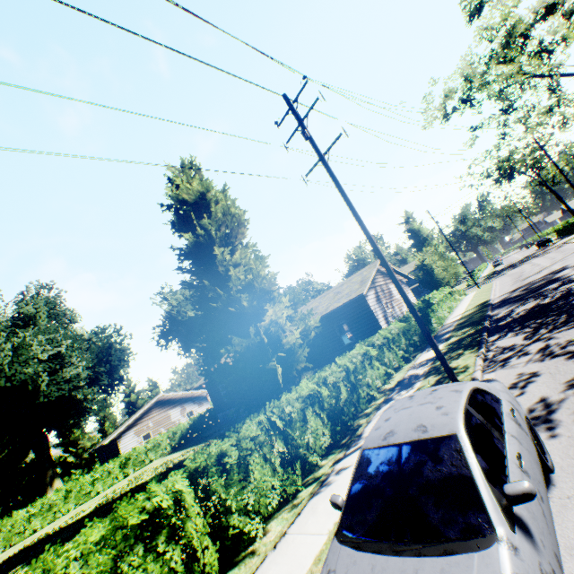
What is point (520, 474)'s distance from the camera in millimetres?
2953

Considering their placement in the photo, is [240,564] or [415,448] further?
[240,564]

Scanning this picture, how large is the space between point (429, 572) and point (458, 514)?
1.75 ft

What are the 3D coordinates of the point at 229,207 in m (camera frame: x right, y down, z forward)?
(-4.02, -5.51, 19.92)

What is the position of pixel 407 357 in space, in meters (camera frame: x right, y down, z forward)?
(6.65, 3.88, 15.83)

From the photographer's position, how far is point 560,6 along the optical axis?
1856 cm

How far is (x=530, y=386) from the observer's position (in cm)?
669

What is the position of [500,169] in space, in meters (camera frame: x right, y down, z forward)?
(39.64, -21.78, 53.41)

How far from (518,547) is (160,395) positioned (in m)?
36.9

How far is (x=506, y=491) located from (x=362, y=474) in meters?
1.50

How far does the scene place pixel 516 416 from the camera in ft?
13.2

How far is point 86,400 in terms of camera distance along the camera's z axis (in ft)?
104

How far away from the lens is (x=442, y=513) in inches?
103

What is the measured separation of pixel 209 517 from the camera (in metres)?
5.86

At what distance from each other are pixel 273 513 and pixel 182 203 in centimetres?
2015

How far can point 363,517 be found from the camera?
3076mm

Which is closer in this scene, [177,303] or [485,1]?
[485,1]

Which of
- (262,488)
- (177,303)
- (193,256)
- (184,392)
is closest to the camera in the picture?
(262,488)

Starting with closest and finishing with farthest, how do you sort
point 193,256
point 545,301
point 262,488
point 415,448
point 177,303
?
point 415,448 → point 262,488 → point 545,301 → point 193,256 → point 177,303

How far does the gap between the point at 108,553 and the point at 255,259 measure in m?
17.0

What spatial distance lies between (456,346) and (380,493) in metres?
12.1

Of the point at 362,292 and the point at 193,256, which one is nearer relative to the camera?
the point at 362,292

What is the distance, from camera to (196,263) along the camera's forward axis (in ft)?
68.7
